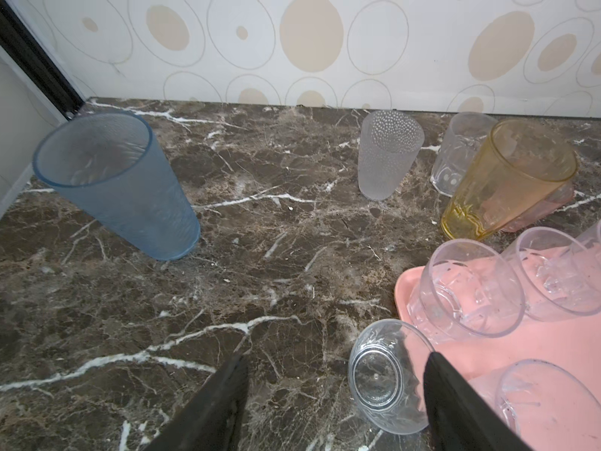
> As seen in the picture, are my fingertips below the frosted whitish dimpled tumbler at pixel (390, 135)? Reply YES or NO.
YES.
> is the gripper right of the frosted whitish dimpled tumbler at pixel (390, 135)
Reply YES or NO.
NO.
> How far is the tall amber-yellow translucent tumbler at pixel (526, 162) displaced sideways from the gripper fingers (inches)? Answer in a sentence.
For the fingers to line up with the tall amber-yellow translucent tumbler at pixel (526, 162), the hand should shift 8.4 in right.
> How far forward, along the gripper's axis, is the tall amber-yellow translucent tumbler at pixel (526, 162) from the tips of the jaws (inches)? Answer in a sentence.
For the fingertips to be even with the tall amber-yellow translucent tumbler at pixel (526, 162), the arm must advance 8.4 in.
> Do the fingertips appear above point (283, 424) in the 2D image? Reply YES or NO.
YES.
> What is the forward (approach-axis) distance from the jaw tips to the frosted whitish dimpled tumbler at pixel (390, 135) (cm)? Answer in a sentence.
The frosted whitish dimpled tumbler at pixel (390, 135) lies ahead of the gripper tips, along the gripper axis, by 28.8 cm.
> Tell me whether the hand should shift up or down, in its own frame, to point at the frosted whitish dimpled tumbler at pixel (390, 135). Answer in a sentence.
In the tool frame, the vertical direction toward the frosted whitish dimpled tumbler at pixel (390, 135) is up.
